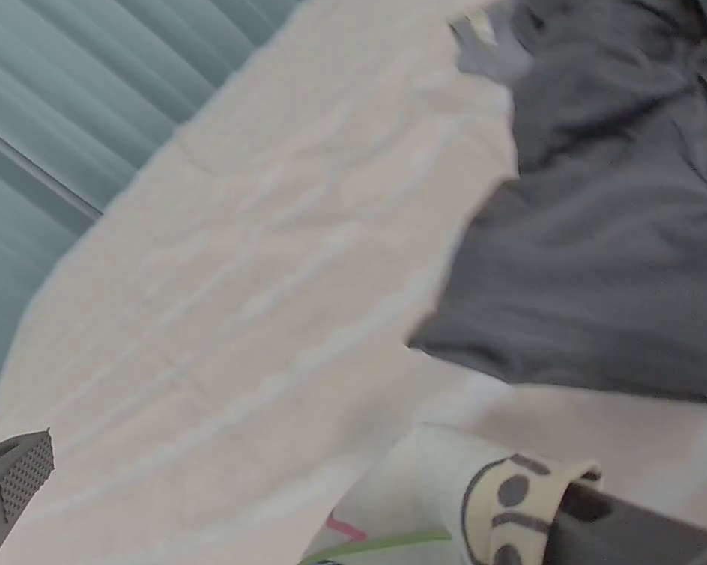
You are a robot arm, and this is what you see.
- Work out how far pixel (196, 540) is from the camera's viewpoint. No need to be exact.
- I'd say 201 millimetres.
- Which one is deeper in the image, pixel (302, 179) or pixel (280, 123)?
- My answer is pixel (280, 123).
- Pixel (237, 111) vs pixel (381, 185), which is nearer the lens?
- Pixel (381, 185) is closest.
